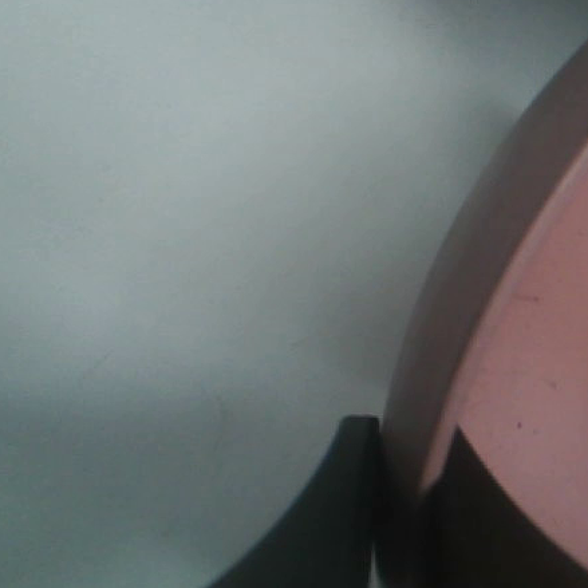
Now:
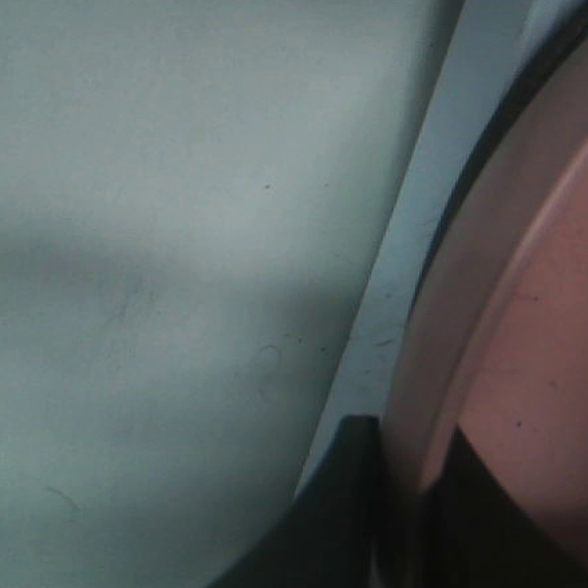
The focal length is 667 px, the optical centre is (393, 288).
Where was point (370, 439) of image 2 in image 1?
on the gripper
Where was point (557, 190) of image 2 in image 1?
moved
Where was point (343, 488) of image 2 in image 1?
on the gripper
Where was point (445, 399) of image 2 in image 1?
moved
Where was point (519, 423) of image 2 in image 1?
moved
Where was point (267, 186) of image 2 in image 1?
out of view
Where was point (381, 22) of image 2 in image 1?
out of view
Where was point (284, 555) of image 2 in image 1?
on the gripper
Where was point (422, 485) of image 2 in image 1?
on the gripper
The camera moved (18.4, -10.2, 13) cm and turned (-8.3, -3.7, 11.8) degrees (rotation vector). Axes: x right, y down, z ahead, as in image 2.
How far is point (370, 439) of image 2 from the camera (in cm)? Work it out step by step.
In image 1: it moves with the camera, so can't triangulate
Depth ~ 10.4 cm
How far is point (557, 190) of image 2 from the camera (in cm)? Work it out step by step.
In image 1: it moved, so can't triangulate
Depth ~ 8.1 cm
